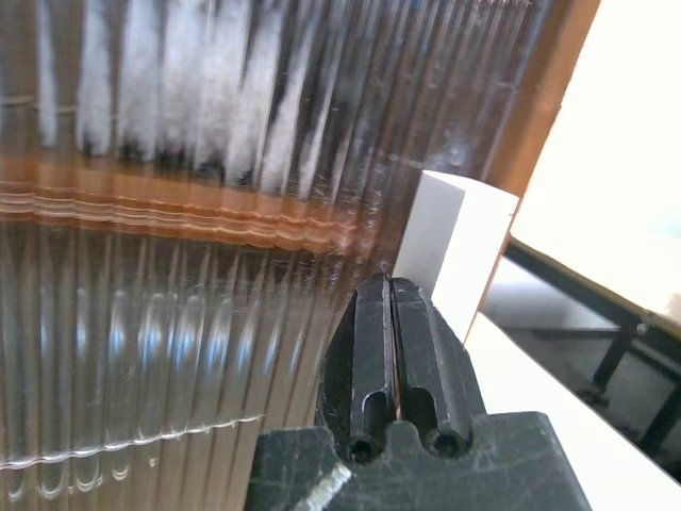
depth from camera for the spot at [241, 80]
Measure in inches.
Approx. 4.1 inches
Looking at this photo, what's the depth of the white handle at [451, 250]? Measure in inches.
Approx. 4.2 inches
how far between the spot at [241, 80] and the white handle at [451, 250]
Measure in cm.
Approx. 6.8 centimetres
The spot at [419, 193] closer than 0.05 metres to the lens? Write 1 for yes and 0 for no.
0
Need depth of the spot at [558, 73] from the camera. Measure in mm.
Approx. 131 millimetres
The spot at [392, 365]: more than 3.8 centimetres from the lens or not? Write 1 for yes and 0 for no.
1
